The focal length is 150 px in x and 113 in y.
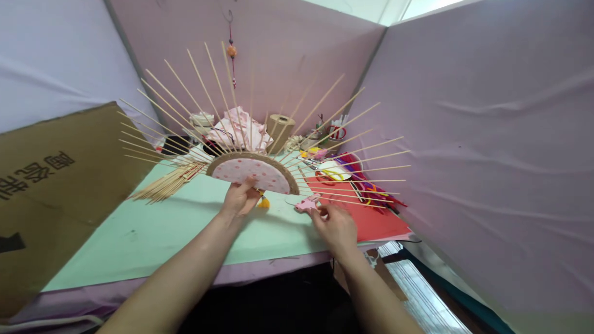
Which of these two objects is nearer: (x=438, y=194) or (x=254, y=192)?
(x=254, y=192)

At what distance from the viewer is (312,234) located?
368mm

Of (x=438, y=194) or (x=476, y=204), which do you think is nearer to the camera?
(x=476, y=204)

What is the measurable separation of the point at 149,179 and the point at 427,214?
780 mm

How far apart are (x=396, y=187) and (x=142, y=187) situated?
0.737 meters

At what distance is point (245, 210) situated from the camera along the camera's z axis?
316mm

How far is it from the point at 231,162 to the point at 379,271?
0.886 meters

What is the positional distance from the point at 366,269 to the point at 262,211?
0.266 meters

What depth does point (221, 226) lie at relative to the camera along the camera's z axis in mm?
275

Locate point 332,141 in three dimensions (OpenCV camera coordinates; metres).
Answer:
(0.157, -0.153, 0.706)

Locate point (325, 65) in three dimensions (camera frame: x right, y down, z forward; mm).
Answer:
(145, -696, 806)

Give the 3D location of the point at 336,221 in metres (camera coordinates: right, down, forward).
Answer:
(0.077, 0.144, 0.303)

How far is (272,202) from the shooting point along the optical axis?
438mm

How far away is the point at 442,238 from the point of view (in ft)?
1.274

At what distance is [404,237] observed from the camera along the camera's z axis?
0.427 m

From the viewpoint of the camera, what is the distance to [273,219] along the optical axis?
1.286ft

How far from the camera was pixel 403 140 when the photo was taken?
1.555ft

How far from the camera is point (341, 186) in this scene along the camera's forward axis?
1.857ft

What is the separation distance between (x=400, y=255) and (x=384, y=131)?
0.809 metres

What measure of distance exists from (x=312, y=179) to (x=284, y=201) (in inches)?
6.69

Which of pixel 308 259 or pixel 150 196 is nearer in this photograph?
pixel 308 259
